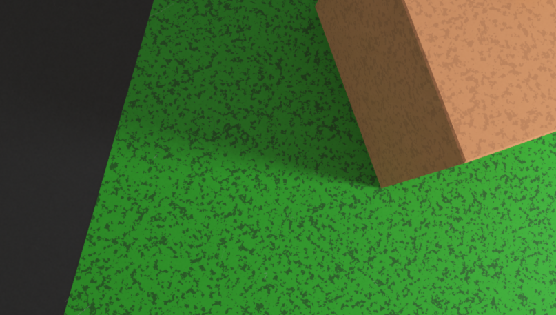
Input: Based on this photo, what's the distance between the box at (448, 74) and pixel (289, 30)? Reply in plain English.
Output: A straight line from the box at (448, 74) to pixel (289, 30) would be 4.9 inches long.
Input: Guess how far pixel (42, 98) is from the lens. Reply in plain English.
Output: Along the camera's viewing axis, pixel (42, 98) is 11.2 inches out.
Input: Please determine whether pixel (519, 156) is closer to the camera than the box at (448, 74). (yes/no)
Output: no
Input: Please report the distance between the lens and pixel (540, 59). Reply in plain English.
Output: From the viewpoint of this photo, pixel (540, 59) is 8.6 inches away.
